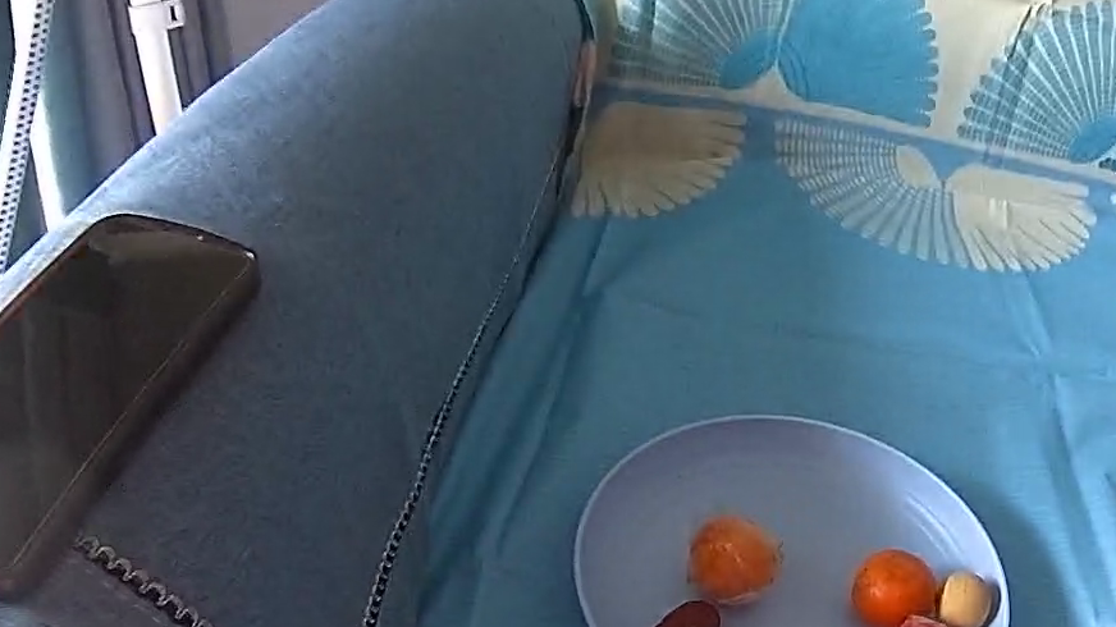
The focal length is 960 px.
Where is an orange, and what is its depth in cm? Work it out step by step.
Location: (895, 587)
Edges: (852, 606), (932, 571)
Span in the image = √((932 − 852)² + (606 − 571)²) = 87 px
True span ≈ 3.9 cm
Distance from the camera = focal length × true span / span in the image = 960 × 3.9 / 87 = 43.0 cm
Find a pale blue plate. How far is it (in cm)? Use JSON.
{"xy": [831, 494], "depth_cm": 46.7}
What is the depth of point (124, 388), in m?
0.262
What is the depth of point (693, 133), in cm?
72.8
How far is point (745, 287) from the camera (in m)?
0.613
